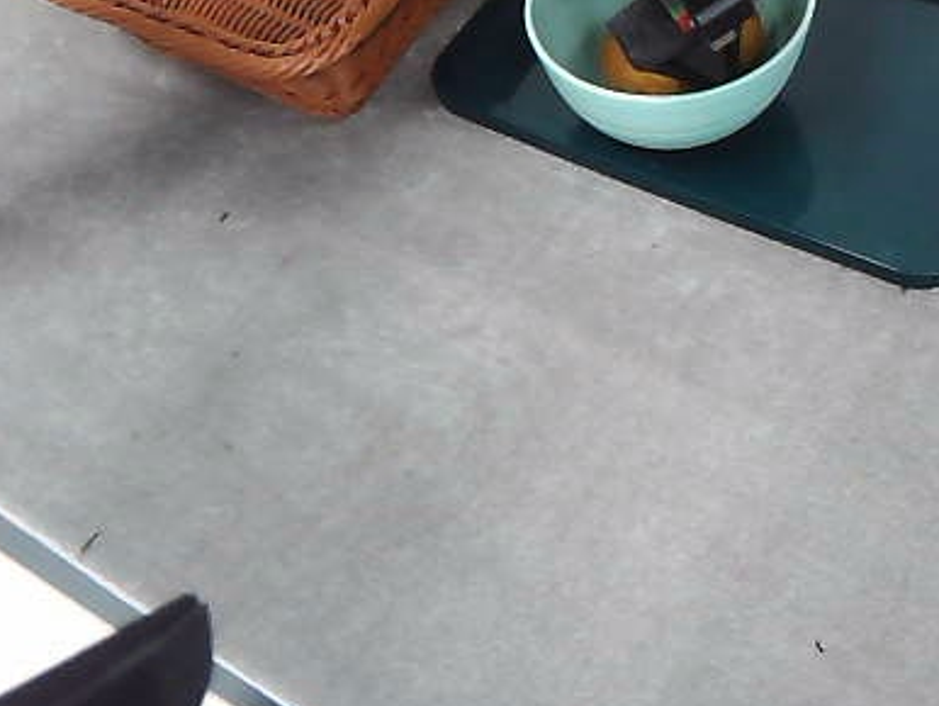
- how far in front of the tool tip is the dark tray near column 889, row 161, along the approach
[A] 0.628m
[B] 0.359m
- B
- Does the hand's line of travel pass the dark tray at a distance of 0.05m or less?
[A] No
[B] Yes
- A
